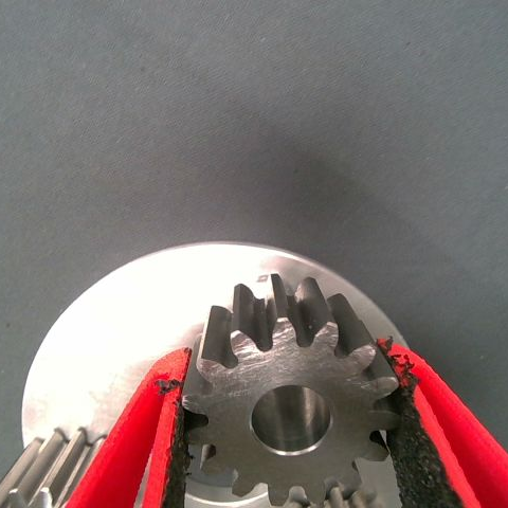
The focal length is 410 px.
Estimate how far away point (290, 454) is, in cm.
7.9
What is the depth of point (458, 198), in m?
0.13
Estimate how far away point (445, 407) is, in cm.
7.1
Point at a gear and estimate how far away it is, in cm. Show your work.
Location: (295, 381)
Edges: (195, 365), (397, 420)
Size in the image = sqrt((397 - 195)^2 + (420 - 365)^2) = 209 px
True size: about 4.0 cm
Distance = focal length * true size / size in the image = 410 * 4.0 / 209 = 7.8 cm
